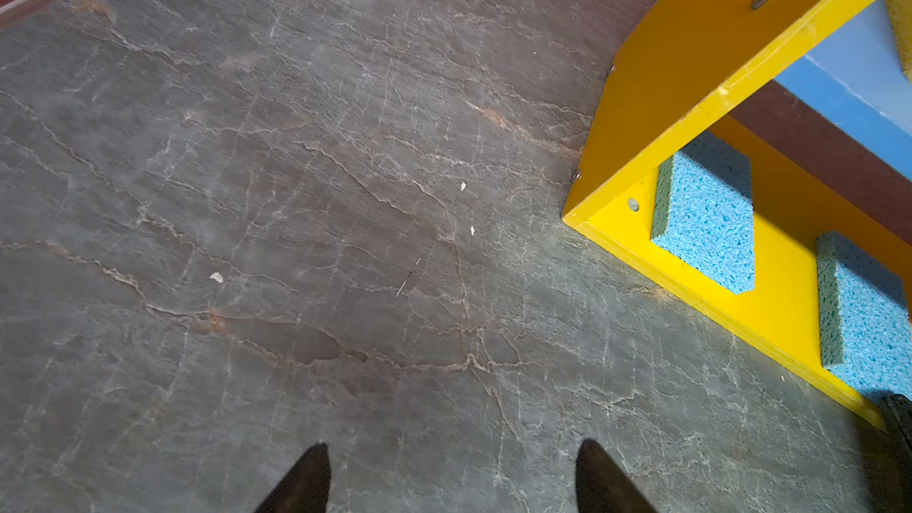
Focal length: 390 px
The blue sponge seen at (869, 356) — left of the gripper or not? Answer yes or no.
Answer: no
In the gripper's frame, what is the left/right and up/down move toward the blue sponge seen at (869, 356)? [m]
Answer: It's 0.303 m right and 0.106 m down in the gripper's frame.
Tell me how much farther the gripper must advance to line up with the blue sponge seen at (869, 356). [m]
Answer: About 0.151 m along the axis.
